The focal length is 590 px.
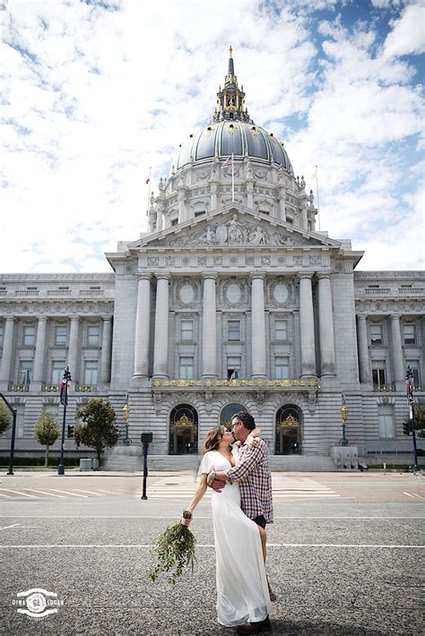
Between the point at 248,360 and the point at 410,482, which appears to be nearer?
the point at 410,482

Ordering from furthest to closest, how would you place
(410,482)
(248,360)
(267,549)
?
(248,360)
(410,482)
(267,549)

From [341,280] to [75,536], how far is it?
52731 millimetres

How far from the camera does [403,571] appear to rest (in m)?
9.16

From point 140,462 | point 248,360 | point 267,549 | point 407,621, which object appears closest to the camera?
point 407,621

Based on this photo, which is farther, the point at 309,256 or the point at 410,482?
the point at 309,256

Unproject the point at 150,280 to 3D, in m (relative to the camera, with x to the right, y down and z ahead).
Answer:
(-6.36, -3.80, 60.00)

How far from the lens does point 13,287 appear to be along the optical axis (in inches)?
2640

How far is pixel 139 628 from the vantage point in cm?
646

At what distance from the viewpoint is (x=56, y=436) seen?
168 ft

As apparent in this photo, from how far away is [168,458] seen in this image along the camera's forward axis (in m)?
49.5

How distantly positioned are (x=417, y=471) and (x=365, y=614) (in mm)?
36809

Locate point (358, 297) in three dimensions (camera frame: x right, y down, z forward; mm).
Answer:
(15860, -2196, 63969)

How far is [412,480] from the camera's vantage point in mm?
34219

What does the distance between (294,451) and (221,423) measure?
8038 mm

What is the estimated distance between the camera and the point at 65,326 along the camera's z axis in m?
67.0

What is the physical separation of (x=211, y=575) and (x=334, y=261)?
182 feet

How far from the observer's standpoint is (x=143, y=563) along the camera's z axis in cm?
962

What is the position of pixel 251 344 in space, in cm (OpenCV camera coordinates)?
(388, 263, 5847)

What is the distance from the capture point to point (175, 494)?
2519 centimetres

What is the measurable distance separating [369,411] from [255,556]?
184ft

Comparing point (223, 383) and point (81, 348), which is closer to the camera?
point (223, 383)

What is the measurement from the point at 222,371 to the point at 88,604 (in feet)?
169
